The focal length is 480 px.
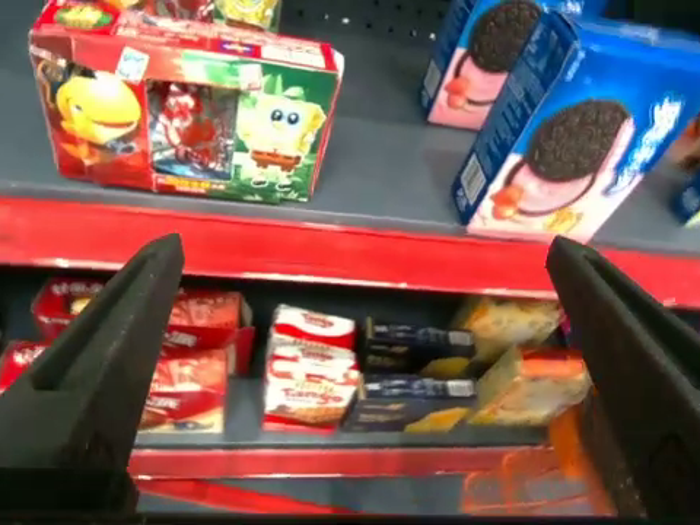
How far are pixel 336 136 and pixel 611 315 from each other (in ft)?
1.07

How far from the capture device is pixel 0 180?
27.5cm

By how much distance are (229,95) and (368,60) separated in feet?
0.97

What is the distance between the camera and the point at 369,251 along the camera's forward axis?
0.34 m

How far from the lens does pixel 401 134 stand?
1.391ft

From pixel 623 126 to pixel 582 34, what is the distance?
65 millimetres

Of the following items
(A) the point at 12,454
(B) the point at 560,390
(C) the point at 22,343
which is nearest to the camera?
(A) the point at 12,454

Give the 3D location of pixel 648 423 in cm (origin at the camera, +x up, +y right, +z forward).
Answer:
(-2.9, 5.3, 8.6)

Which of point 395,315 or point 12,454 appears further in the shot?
point 395,315

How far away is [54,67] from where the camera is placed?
23.1 centimetres

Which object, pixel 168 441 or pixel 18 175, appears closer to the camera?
pixel 18 175

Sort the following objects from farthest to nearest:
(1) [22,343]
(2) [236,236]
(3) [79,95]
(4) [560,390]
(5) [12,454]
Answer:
(4) [560,390], (1) [22,343], (2) [236,236], (3) [79,95], (5) [12,454]

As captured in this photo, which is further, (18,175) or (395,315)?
(395,315)

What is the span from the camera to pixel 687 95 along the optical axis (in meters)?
0.27

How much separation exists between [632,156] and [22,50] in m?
0.46

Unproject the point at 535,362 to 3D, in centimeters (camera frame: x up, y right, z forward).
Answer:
(-13.4, 24.9, 64.8)

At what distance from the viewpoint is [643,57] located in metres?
0.26

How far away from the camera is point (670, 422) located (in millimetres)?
79

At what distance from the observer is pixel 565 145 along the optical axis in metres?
0.30

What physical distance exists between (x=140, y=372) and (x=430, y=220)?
0.28m

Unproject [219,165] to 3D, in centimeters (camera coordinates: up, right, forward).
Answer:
(5.9, -7.9, 28.6)

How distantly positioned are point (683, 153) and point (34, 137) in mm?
585

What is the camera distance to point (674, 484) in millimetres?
79
